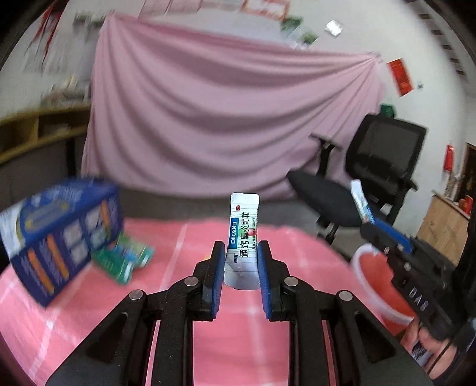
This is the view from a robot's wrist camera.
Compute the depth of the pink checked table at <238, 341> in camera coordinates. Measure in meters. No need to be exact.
0.14 m
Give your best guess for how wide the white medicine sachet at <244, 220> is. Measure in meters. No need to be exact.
0.02 m
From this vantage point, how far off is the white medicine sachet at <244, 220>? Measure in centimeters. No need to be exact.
14 cm
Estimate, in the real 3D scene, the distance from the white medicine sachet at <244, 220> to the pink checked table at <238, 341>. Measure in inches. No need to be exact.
5 in
